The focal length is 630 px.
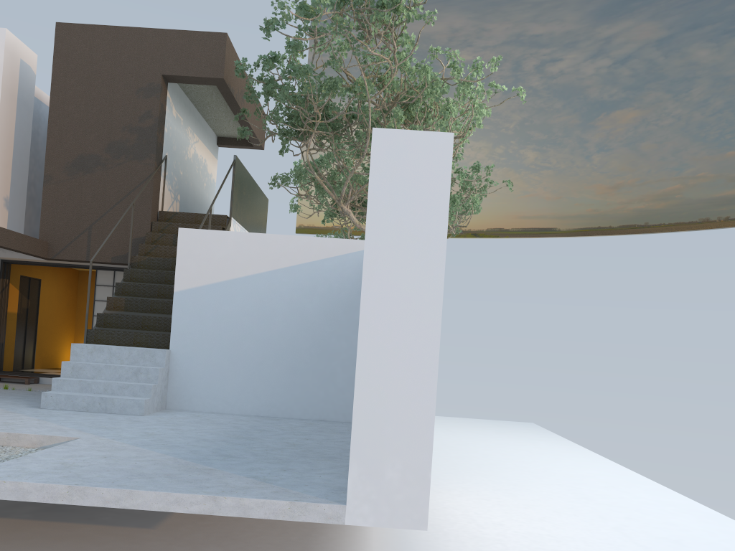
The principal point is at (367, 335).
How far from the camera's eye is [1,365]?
35.5 ft

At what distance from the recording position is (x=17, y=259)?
1049 cm

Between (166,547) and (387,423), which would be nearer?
(387,423)

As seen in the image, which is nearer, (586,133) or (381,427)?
(381,427)

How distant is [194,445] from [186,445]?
65 millimetres

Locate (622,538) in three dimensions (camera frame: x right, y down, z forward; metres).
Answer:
(2.49, 1.98, 6.18)

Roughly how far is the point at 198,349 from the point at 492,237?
1464cm

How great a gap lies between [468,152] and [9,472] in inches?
759

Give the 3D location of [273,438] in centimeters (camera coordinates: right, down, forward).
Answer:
(-90, 99, 606)

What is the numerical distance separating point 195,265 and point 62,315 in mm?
6529

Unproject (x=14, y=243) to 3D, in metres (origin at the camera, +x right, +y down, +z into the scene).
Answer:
(-5.06, -1.32, 9.09)

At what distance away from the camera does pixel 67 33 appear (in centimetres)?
1006

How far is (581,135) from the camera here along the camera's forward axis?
769 inches

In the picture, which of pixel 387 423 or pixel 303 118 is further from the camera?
pixel 303 118

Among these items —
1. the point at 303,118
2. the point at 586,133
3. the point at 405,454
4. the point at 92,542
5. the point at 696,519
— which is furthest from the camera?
the point at 586,133

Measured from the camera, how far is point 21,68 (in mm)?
10887

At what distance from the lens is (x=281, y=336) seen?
25.6 ft

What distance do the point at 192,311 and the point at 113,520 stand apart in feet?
9.57

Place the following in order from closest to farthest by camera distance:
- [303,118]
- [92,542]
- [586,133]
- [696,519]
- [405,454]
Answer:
[405,454] → [92,542] → [696,519] → [303,118] → [586,133]

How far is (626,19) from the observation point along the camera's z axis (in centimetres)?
1898

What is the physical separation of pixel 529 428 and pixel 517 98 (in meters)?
11.3

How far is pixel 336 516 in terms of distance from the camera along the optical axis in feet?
12.2

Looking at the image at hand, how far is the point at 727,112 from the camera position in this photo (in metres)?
17.0
